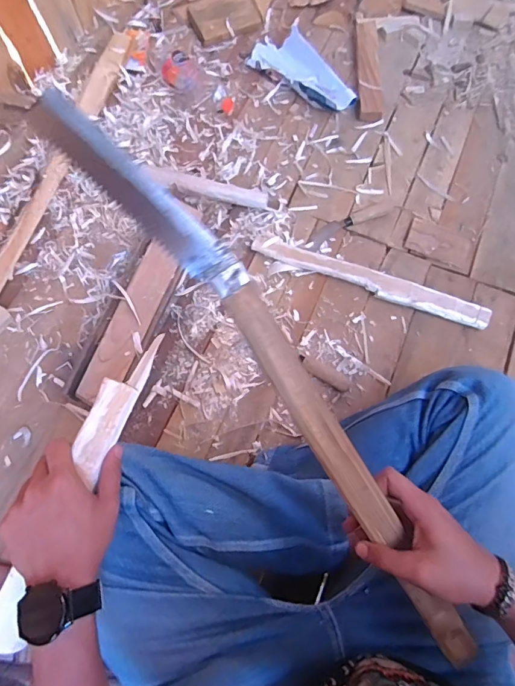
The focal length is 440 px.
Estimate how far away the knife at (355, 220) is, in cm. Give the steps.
Edges: (305, 246), (394, 200)
Real size across the line of sight ≈ 19.9 cm
Size in pixels = √((394 - 305)² + (246 - 200)²) = 100 px
Depth = focal length × real size / size in pixels = 440 × 19.9 / 100 = 87.6 cm
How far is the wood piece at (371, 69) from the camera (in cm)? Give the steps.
Edges: (366, 18), (371, 122)
Real size across the line of sight ≈ 23.3 cm
Size in pixels = √((371 - 366)² + (122 - 18)²) = 104 px
Depth = focal length × real size / size in pixels = 440 × 23.3 / 104 = 98.6 cm
